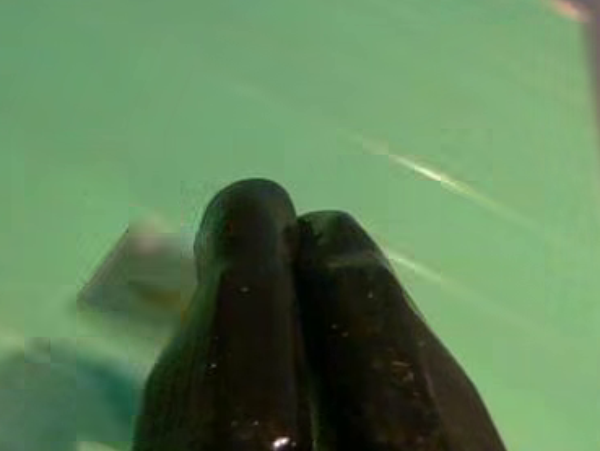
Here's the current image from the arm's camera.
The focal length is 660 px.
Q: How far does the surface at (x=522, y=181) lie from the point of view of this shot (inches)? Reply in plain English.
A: It's 12.4 inches away.
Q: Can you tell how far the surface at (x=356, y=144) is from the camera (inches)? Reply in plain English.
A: Somewhere near 11.3 inches.
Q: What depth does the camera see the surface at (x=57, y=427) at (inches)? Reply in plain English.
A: The camera is 6.5 inches from the surface at (x=57, y=427).
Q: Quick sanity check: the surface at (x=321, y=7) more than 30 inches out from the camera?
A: No
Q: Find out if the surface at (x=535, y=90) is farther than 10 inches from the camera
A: Yes
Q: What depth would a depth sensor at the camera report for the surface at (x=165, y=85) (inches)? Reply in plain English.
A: 10.5 inches.
